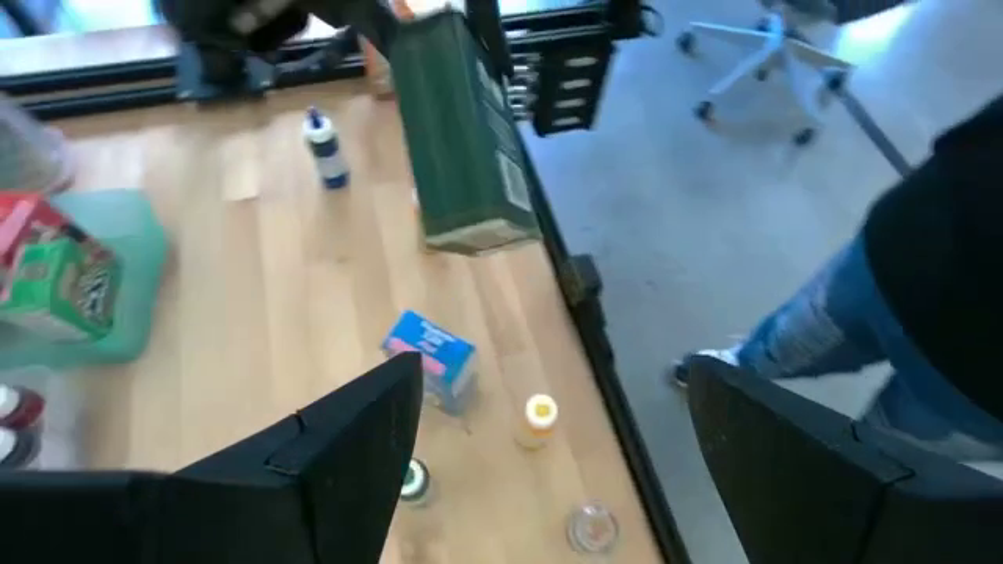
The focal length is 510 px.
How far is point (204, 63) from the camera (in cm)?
68.8
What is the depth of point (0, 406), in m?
0.418
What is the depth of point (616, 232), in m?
1.674
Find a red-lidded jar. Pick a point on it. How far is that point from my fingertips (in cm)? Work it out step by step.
Where the fingertips would meet: at (553, 375), depth ≈ 11.0 cm
Red-lidded jar: at (22, 401), depth ≈ 43.3 cm
Ahead = object depth − fingertip depth = 43.3 − 11.0 = 32.3 cm
Right of the fingertips ≈ -42.7 cm
Down from the fingertips ≈ 8.0 cm
Straight-line distance = √(ahead² + right² + down²) = √(32.3² + (-42.7)² + 8.0²) = 54.1 cm
